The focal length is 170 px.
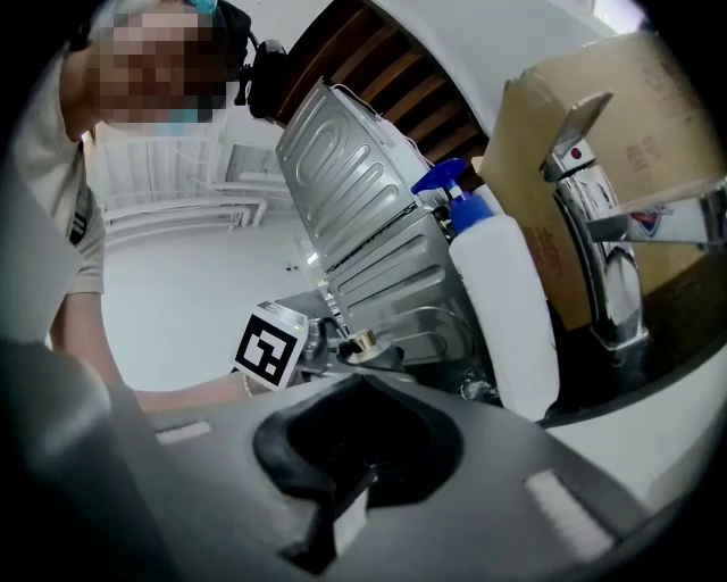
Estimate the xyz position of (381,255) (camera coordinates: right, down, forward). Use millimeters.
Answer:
(53, -119, 549)

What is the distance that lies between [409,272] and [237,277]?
203.0 centimetres

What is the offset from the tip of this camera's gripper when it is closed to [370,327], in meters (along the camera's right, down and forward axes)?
(0.031, 0.089, 0.552)

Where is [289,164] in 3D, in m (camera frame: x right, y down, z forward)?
(-0.388, -0.653, 0.715)

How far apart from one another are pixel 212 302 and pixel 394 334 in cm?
193.0

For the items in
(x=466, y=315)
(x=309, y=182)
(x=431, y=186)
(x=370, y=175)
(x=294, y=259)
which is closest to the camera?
(x=431, y=186)

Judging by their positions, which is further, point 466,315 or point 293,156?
point 293,156

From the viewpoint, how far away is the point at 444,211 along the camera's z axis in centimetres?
44.3

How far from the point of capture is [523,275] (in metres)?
0.078

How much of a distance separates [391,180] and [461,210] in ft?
1.460

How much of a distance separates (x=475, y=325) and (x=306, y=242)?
263.4cm

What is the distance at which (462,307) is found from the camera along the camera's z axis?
432 mm

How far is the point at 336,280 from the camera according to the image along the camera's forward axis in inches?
27.75

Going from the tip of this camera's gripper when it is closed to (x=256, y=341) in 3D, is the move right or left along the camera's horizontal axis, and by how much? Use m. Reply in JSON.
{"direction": "left", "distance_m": 0.093}

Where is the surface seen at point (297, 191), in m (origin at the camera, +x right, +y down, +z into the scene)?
(-0.325, -0.481, 0.721)

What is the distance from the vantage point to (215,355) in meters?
1.316

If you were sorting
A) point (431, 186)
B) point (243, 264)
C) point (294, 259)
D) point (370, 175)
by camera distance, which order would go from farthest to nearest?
1. point (294, 259)
2. point (243, 264)
3. point (370, 175)
4. point (431, 186)

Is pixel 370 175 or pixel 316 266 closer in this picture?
pixel 370 175

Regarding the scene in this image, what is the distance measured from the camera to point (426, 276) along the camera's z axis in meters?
0.476

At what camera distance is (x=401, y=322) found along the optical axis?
0.565 m

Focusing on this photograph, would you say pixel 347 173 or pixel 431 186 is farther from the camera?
pixel 347 173

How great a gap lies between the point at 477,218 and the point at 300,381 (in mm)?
199

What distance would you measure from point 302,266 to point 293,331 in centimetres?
243.5

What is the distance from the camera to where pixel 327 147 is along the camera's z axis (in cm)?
55.4

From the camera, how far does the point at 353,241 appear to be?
60.0 centimetres

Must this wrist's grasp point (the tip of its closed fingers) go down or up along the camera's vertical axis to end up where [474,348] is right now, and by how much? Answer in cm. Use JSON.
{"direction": "down", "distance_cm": 11.2}

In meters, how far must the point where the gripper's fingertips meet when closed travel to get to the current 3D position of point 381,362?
0.080
